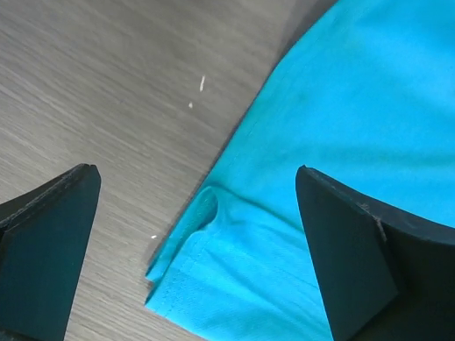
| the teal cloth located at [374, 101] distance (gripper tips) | 17 centimetres |
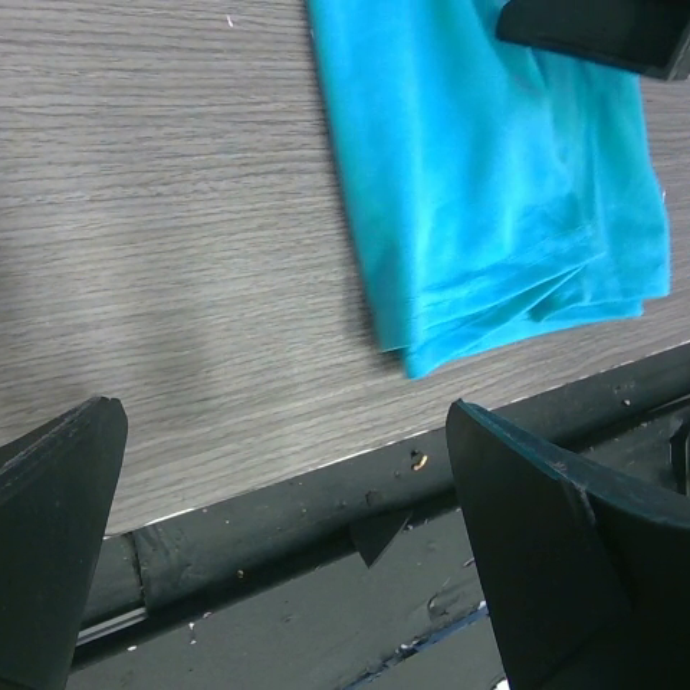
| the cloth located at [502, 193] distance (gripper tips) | 16 centimetres |
